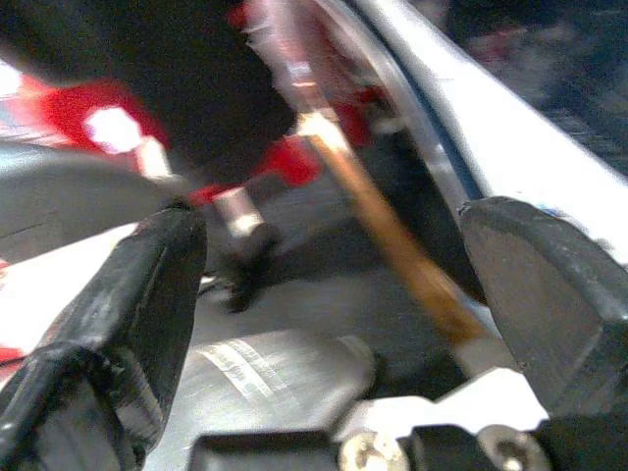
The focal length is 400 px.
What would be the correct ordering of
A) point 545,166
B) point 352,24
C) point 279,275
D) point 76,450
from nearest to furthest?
point 76,450 < point 545,166 < point 352,24 < point 279,275

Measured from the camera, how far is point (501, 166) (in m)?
0.24

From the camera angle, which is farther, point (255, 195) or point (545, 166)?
point (255, 195)

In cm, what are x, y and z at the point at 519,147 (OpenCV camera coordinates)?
(11.9, -4.8, 22.9)

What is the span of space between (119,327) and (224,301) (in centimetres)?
82.4

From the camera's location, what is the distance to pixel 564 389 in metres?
0.07

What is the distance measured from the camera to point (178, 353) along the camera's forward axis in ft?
0.25

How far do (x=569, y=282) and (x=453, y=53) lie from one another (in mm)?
233

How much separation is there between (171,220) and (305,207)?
79.9 centimetres

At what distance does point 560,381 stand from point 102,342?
7.7 cm

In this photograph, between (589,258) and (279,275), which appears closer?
(589,258)

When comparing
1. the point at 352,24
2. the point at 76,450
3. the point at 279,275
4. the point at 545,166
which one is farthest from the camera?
the point at 279,275

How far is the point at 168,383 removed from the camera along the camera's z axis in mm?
73

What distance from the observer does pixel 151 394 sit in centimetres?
6.5

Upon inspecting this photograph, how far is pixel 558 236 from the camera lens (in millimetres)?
71

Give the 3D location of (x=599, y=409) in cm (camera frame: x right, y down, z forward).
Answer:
(4.6, 2.9, 6.5)

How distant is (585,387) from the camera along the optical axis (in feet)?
0.21

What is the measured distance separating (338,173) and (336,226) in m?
0.12

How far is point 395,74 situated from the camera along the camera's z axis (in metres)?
0.29

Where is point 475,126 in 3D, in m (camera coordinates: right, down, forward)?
(0.103, -0.067, 0.254)

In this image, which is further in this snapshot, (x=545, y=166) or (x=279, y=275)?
(x=279, y=275)

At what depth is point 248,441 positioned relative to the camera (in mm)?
52

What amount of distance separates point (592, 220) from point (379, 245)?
2.148 feet
